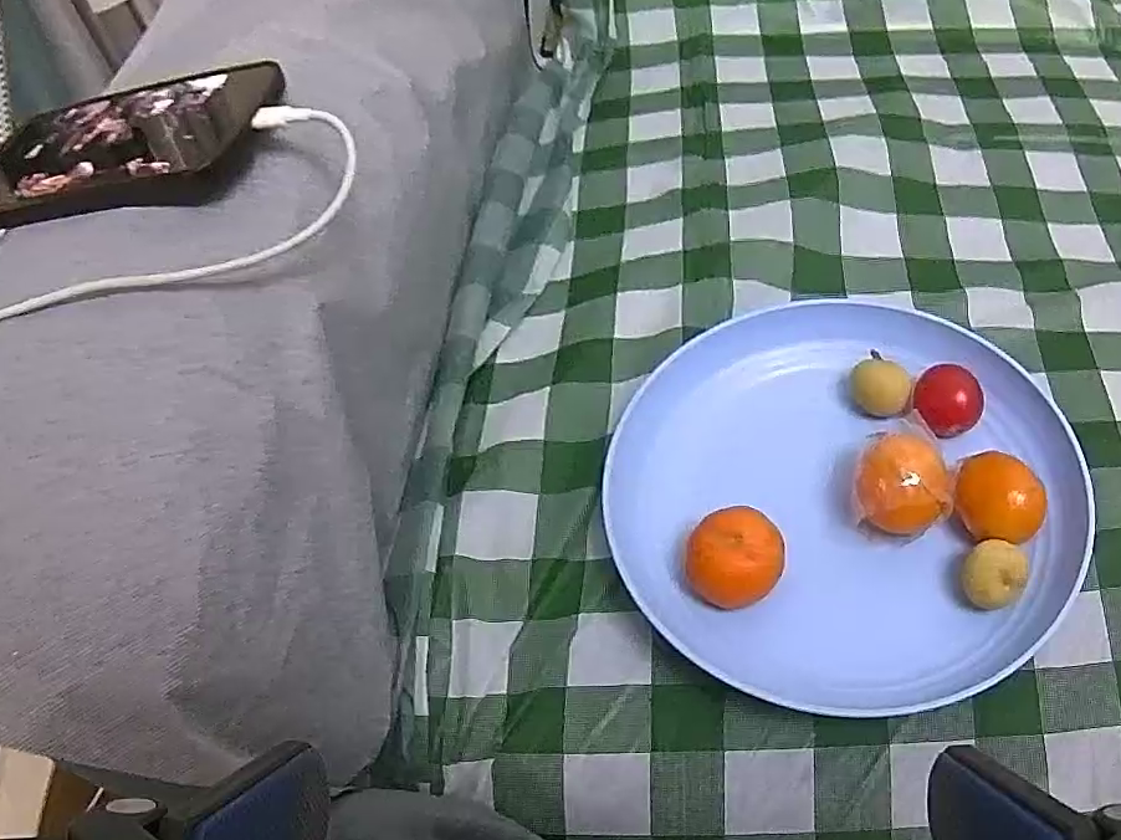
Operator: Moving the red fruit at (x=946, y=403) toward the light blue plate at (x=870, y=628): up or down, as seen in the picture?
Robot: Down.
Operator: In the robot's view, is the light blue plate at (x=870, y=628) narrower than 40cm?
Robot: Yes.
